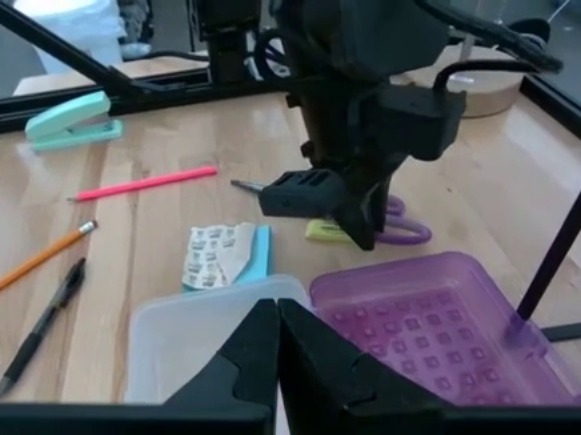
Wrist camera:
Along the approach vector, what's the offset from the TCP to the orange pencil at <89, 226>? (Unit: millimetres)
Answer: 323
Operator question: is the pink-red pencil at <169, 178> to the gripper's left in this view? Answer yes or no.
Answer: Yes
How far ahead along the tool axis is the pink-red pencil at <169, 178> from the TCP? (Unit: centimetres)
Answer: 38.5
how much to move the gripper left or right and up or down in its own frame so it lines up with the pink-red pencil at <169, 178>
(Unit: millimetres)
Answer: left by 83, down by 49
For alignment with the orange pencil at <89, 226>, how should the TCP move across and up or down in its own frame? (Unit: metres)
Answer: left by 0.158, down by 0.085
